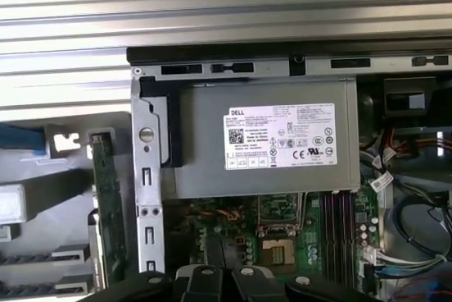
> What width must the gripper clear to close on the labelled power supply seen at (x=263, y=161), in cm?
I'd put it at 7.7 centimetres.
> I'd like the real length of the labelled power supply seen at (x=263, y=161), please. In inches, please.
It's 4.8 inches long.
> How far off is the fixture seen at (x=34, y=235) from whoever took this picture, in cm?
It's 37.0 centimetres away.
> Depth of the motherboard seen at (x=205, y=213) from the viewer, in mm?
It's roughly 364 millimetres from the lens.
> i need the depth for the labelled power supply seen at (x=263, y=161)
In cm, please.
22.3 centimetres or so.
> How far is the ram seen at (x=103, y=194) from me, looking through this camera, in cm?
Roughly 30.9 centimetres from the viewpoint.
